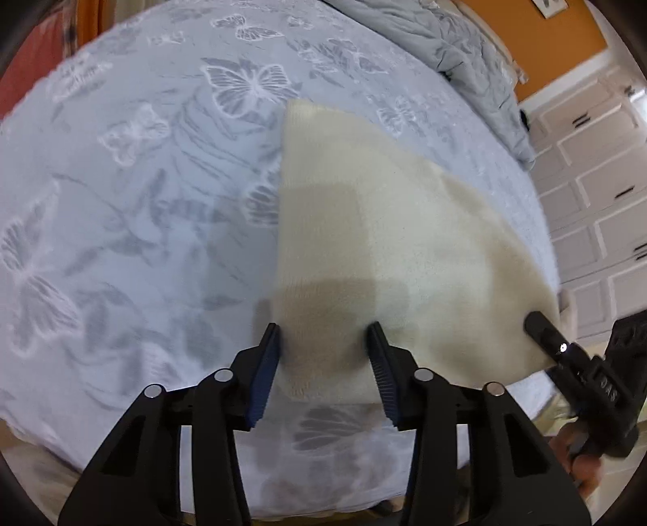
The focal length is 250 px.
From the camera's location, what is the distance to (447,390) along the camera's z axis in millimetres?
64

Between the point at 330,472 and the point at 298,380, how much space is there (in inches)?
4.83

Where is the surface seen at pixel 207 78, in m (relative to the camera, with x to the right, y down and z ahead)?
(-0.132, -0.211, 0.202)

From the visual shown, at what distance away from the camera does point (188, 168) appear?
172 millimetres

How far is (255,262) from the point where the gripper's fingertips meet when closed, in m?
0.08

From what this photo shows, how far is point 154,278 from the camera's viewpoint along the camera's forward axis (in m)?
0.14

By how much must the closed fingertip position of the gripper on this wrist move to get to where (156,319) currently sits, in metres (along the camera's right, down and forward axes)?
(-0.110, 0.002, 0.005)

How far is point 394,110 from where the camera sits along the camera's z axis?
14.37 inches

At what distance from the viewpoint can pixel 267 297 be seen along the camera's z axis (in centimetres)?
17.9

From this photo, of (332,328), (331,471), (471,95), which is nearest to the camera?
(332,328)

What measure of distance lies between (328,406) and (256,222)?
0.16 m

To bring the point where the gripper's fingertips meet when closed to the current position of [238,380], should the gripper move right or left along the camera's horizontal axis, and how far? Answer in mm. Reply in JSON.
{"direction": "left", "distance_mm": 27}

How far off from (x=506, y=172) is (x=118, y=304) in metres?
1.02

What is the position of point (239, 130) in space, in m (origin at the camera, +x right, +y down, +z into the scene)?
(-0.079, -0.126, 0.204)

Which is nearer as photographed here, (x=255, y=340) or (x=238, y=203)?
(x=255, y=340)

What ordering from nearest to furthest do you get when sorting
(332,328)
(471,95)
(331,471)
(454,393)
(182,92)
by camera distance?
(454,393) < (332,328) < (331,471) < (182,92) < (471,95)

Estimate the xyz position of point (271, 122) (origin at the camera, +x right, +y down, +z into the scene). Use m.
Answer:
(-0.053, -0.146, 0.225)

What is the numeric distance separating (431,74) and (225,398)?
102.2cm

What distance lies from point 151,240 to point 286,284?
10.9 cm

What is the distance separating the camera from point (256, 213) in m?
0.19

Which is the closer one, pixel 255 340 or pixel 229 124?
pixel 255 340

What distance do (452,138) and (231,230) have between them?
1.746ft

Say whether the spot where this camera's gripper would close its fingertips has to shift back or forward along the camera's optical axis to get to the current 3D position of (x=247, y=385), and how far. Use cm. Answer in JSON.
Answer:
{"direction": "back", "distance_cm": 6.0}

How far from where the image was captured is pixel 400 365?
0.08 meters

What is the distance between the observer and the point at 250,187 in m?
0.20

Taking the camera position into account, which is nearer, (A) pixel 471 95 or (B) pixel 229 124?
(B) pixel 229 124

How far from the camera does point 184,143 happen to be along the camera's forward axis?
0.571 feet
